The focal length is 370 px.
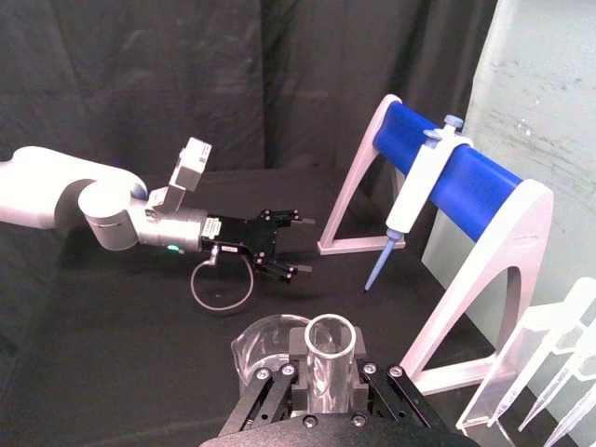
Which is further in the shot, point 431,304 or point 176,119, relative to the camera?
point 176,119

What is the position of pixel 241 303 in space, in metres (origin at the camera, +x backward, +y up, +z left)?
(-0.493, -0.106, 0.075)

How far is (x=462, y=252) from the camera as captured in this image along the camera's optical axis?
95.7 centimetres

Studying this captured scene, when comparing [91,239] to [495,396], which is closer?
[495,396]

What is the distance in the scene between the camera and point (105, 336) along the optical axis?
18.66 inches

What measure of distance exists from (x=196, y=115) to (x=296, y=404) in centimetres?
77.7

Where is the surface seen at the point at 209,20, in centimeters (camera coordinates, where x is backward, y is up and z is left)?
(-71.2, 39.8, 17.1)

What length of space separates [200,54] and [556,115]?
698mm

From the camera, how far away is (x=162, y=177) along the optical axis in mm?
860

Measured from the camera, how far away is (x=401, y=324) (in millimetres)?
536

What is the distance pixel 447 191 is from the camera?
1.291ft

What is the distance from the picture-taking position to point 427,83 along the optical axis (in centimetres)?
84.6

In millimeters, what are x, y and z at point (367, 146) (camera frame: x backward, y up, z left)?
(-557, 118, -106)

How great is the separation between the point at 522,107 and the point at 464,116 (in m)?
0.148

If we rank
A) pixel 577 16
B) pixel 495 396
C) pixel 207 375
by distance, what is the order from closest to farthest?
pixel 495 396 < pixel 207 375 < pixel 577 16

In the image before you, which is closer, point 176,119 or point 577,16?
point 577,16

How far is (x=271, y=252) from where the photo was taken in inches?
18.87

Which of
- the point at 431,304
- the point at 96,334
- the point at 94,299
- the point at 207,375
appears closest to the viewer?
the point at 207,375

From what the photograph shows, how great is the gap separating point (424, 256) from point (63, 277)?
0.940m

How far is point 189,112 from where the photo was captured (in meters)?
0.805

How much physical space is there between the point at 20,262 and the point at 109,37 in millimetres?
621

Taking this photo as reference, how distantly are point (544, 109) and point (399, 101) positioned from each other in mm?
383

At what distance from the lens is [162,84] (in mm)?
761
